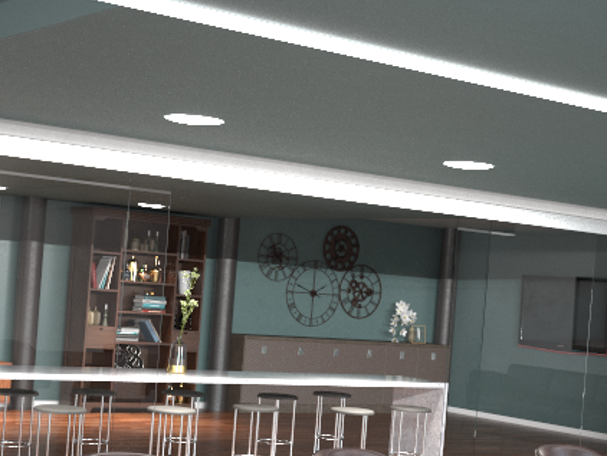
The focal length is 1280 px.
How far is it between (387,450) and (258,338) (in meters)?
2.85

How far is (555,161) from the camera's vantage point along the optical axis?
5909mm

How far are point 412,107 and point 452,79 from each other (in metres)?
0.63

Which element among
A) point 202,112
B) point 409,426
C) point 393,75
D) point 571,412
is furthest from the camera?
point 409,426

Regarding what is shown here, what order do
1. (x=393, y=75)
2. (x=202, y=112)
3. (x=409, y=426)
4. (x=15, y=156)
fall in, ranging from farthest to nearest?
(x=409, y=426), (x=15, y=156), (x=202, y=112), (x=393, y=75)

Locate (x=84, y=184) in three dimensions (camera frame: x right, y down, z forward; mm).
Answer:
(-1078, -209, 6311)

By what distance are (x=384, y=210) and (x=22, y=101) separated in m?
5.33

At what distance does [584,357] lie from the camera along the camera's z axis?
8.49m

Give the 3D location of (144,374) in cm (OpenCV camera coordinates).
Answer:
(-82, 75, 652)

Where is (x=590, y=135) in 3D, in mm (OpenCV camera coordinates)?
(1109, -354, 4951)

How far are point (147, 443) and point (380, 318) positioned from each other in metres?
8.67

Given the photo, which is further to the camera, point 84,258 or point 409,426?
point 409,426

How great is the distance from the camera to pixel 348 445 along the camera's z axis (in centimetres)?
1126

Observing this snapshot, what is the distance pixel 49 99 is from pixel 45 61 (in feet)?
3.16

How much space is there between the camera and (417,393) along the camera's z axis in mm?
10269

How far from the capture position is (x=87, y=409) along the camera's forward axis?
249 inches

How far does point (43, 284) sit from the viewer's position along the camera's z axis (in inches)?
243

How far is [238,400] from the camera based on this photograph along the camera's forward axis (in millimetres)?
13398

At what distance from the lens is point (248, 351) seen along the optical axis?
13432 millimetres

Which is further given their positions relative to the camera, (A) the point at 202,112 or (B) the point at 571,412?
(B) the point at 571,412

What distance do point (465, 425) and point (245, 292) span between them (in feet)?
20.6

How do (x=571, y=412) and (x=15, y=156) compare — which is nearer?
(x=15, y=156)

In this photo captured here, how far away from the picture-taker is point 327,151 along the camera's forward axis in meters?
6.25
